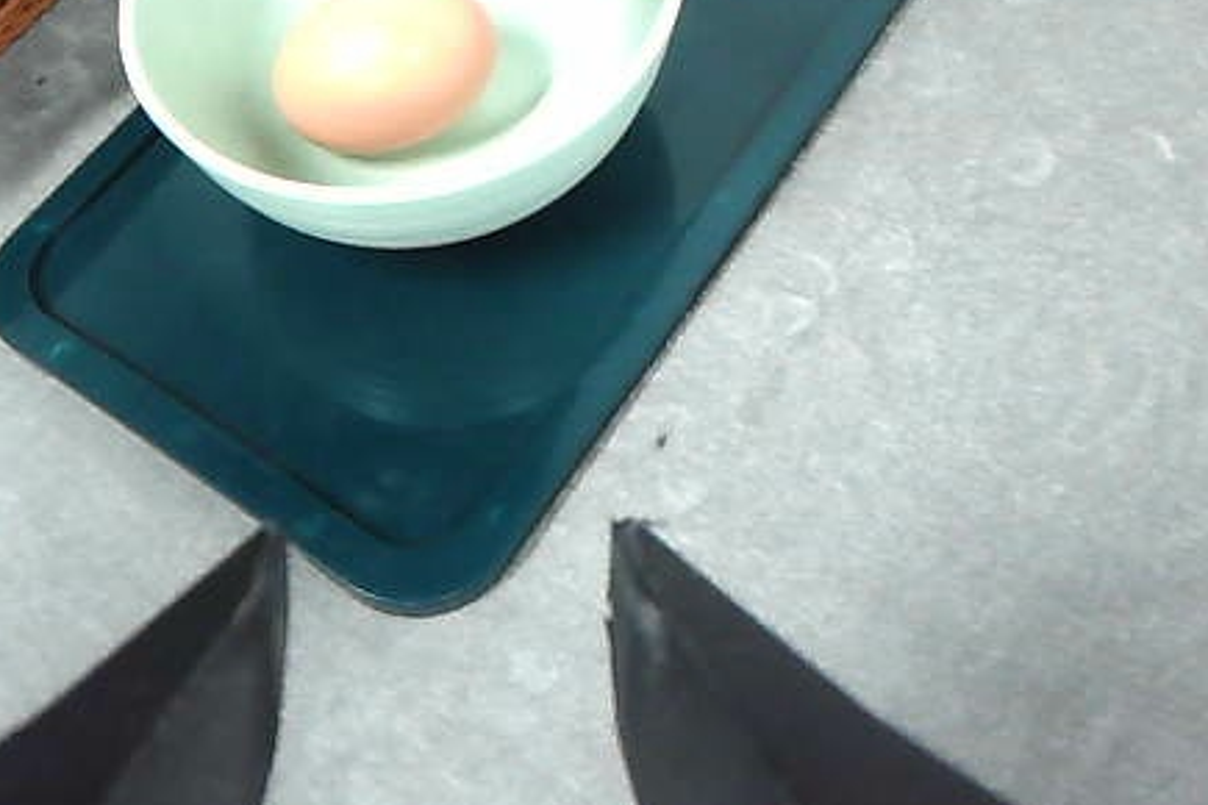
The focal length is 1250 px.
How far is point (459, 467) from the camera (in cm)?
29.0
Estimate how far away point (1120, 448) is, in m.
0.275
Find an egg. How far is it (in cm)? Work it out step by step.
Location: (384, 62)
Edges: (283, 115), (484, 14)
Size in pixels = sqrt((484 - 283)**2 + (115 - 14)**2) = 225 px
Actual size ~ 5.7 cm
Distance from the camera = focal length * actual size / size in pixels = 1250 * 5.7 / 225 = 31.7 cm
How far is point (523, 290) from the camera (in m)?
0.313
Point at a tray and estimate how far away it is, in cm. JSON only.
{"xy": [398, 406], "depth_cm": 30.1}
